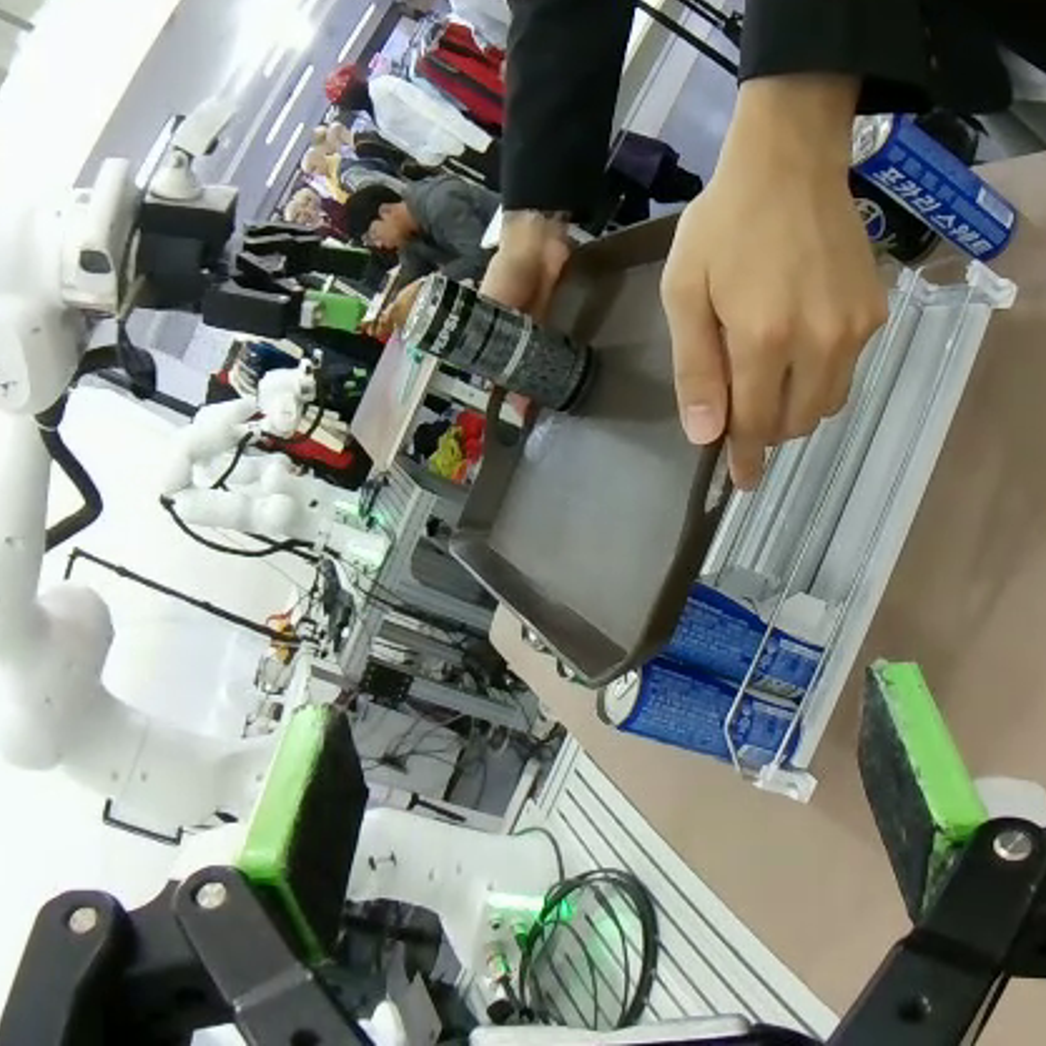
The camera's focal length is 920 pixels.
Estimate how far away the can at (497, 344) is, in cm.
67.5
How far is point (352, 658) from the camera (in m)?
2.596
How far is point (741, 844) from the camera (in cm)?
60.3
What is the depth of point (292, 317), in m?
0.574
